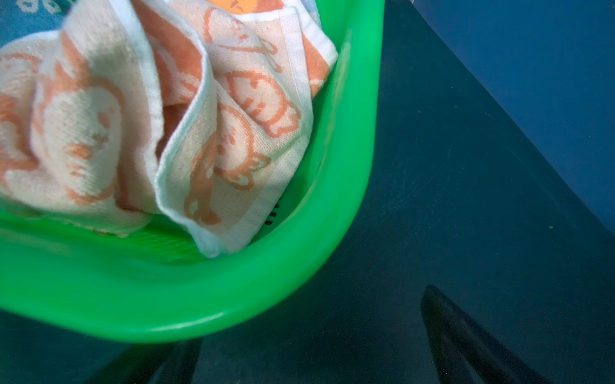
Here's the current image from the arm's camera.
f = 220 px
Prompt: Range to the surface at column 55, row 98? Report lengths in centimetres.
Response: Roughly 8 centimetres.

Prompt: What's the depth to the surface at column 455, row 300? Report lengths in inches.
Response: 6 inches.

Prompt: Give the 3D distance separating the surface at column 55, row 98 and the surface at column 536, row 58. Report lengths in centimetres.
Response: Close to 32 centimetres.

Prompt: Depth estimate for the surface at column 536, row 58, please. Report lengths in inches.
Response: It's about 8 inches away.

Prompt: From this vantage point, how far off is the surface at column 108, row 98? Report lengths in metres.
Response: 0.08 metres from the camera.

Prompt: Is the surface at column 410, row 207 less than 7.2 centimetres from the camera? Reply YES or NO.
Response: NO

